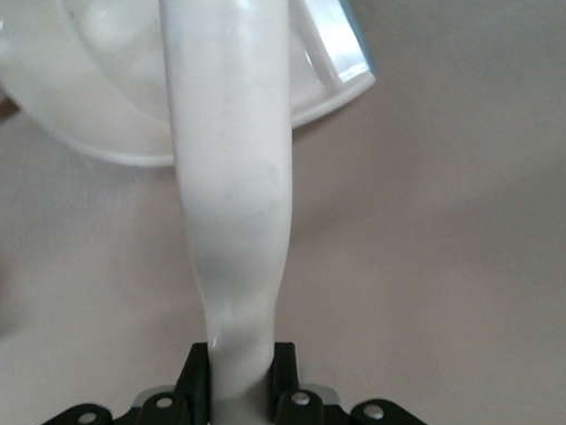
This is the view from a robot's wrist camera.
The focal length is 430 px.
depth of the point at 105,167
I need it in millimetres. Approximately 281 millimetres.
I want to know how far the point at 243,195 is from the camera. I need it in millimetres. Close to 128 millimetres.
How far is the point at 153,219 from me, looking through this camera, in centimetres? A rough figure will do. It's about 29 centimetres away.
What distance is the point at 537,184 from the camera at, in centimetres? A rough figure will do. Looks like 24 centimetres.
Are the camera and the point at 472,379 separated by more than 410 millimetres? No
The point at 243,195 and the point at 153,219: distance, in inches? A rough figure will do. That's roughly 7 inches.
